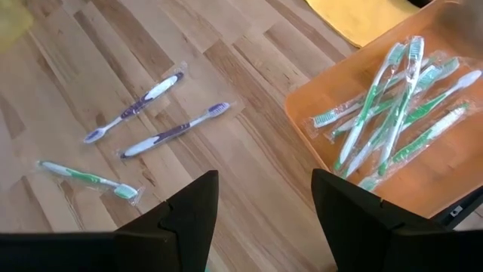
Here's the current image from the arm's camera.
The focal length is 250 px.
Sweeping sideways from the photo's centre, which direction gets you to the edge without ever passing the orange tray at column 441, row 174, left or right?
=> left
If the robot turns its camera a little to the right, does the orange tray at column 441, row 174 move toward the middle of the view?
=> yes
